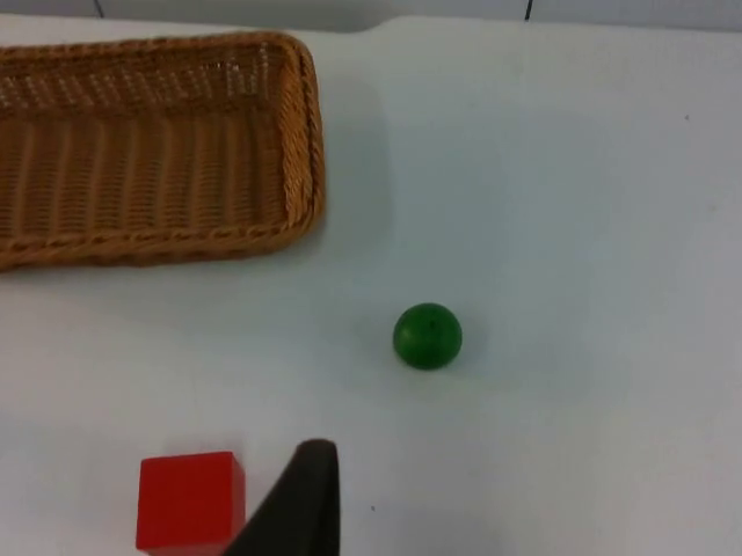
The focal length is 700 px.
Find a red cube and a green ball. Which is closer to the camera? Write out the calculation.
Red cube: at (191, 495), depth ~ 37.7 cm
Green ball: at (426, 330), depth ~ 44.3 cm
Comparison: 37.7 < 44.3
Closer to the camera: red cube
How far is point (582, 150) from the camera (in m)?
0.56
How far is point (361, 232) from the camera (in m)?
0.52
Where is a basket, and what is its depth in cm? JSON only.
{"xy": [155, 151], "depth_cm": 54.6}
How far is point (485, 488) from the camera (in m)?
0.43
